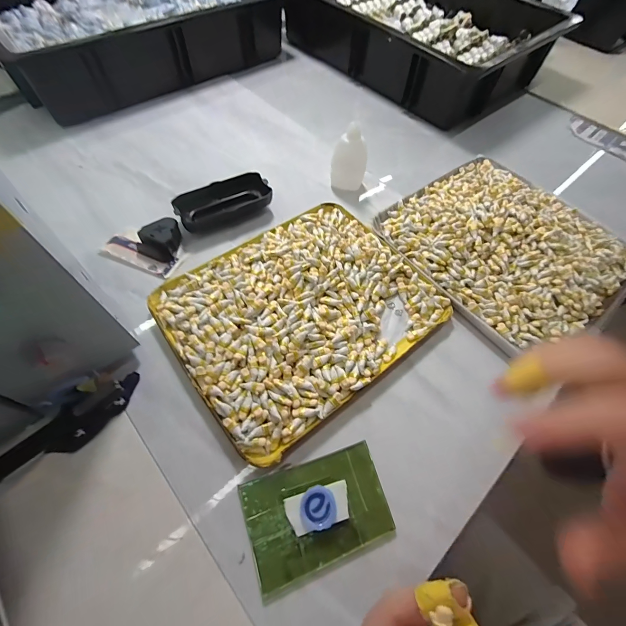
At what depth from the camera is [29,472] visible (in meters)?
0.237

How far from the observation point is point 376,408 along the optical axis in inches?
10.86

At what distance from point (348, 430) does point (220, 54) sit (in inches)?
24.63

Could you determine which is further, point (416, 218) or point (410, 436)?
point (416, 218)

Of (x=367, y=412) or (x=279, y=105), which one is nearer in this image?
(x=367, y=412)

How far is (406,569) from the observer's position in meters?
0.218

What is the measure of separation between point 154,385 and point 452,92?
1.779 feet

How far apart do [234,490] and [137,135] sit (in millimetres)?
490

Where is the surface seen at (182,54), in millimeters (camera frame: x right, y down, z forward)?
(-200, -395, 481)

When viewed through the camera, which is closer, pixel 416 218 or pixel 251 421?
pixel 251 421

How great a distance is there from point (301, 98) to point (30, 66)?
0.363 metres

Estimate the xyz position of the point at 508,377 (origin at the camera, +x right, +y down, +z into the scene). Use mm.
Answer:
(92, 30, 148)

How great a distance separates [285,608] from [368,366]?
179 millimetres

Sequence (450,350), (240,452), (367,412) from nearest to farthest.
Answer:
(240,452) < (367,412) < (450,350)

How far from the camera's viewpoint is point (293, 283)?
0.313 m

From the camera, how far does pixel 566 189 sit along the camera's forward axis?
49.5cm

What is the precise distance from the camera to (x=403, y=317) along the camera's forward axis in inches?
12.65

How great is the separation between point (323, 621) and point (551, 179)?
644mm

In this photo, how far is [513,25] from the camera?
0.571 metres

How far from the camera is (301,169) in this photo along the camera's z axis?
0.444 meters

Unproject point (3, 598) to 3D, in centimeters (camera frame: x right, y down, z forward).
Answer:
(-18.5, 17.1, 18.8)

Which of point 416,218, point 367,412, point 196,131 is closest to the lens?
point 367,412

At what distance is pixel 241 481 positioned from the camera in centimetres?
24.2
